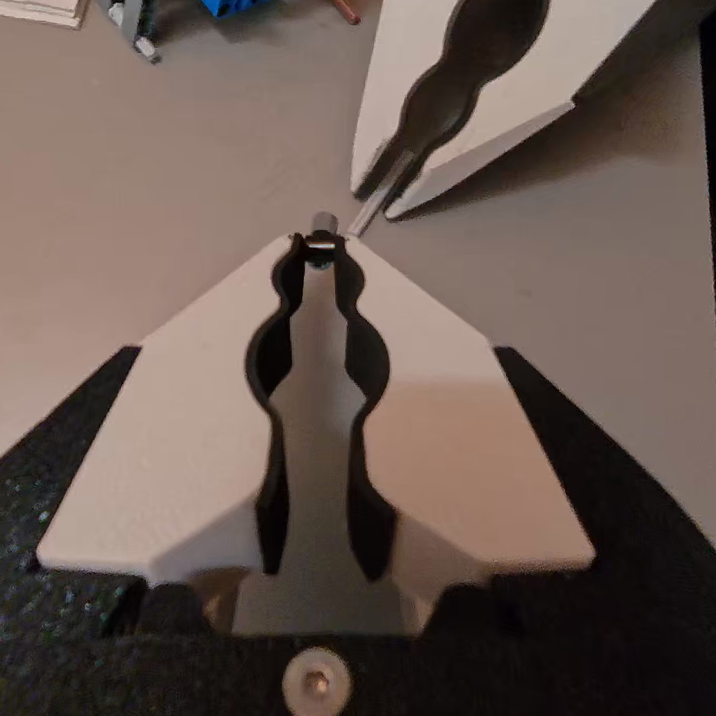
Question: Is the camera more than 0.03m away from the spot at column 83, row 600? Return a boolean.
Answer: true

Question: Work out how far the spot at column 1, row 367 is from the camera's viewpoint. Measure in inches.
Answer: around 6.1in

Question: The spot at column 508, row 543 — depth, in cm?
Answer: around 7.0cm

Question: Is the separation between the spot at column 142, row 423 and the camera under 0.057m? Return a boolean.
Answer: false

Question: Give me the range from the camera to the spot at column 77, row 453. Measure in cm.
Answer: around 7.6cm

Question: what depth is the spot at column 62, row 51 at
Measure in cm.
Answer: around 18.0cm

